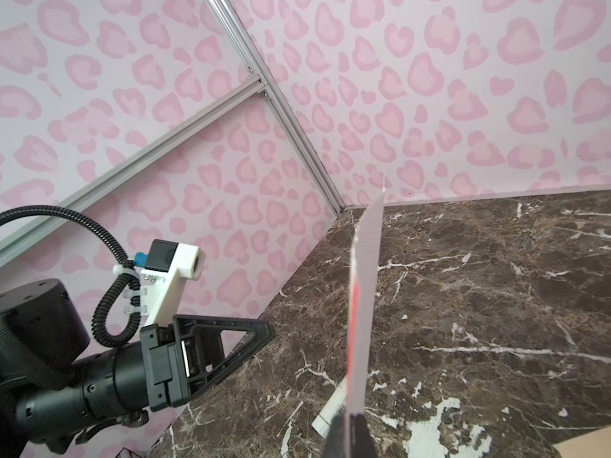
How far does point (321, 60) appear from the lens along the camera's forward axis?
690 mm

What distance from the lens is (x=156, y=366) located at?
270mm

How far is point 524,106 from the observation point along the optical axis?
0.467 meters

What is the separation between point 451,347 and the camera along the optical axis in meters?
0.393

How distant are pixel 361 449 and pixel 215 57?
85.3 cm

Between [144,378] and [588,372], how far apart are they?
0.428 m

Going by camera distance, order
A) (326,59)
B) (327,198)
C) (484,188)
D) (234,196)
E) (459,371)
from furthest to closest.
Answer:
1. (327,198)
2. (234,196)
3. (326,59)
4. (484,188)
5. (459,371)

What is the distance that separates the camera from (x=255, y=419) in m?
0.511

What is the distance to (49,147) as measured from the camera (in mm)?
611

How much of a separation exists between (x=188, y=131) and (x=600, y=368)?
774 millimetres

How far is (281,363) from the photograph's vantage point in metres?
0.573

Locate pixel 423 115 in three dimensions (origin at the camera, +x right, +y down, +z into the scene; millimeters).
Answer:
(242, -214, 602)

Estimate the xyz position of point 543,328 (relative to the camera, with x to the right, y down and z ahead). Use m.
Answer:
(0.290, 0.114, 0.338)

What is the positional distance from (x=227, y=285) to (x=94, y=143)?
14.84 inches

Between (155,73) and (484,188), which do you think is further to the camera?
(155,73)

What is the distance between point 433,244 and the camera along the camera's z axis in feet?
1.851

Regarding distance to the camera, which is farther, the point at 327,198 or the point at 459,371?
the point at 327,198

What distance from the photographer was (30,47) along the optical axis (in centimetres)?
60.1

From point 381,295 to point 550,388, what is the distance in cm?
28.3

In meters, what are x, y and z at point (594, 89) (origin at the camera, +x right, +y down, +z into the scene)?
(0.417, -0.189, 0.394)

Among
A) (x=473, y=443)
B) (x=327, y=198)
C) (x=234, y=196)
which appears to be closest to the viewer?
(x=473, y=443)

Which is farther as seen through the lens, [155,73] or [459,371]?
[155,73]
